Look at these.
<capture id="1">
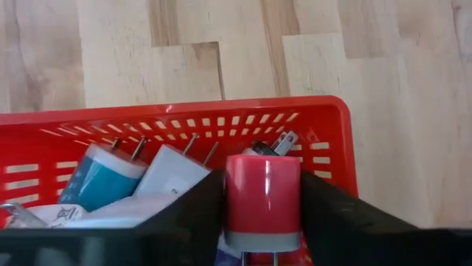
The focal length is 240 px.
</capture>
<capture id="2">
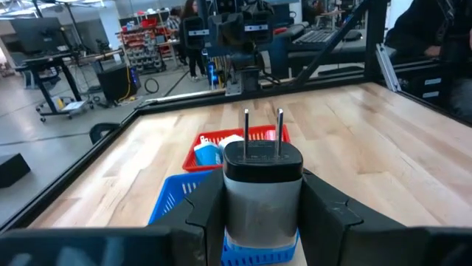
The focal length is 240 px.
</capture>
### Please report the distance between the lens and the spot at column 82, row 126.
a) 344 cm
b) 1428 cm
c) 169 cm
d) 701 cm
a

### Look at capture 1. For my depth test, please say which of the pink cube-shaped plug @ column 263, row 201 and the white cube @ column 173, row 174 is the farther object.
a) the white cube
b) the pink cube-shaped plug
a

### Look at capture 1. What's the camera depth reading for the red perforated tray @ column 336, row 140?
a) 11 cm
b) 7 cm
a

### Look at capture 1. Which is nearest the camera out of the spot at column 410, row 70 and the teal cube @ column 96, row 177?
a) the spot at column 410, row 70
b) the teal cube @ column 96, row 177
b

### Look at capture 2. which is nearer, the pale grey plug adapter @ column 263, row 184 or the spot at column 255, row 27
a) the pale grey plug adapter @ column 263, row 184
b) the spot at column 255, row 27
a

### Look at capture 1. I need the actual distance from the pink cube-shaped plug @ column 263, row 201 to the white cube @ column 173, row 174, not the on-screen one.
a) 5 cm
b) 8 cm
a

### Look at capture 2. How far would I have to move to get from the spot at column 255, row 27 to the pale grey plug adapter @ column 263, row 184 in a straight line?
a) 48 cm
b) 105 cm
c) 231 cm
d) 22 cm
a

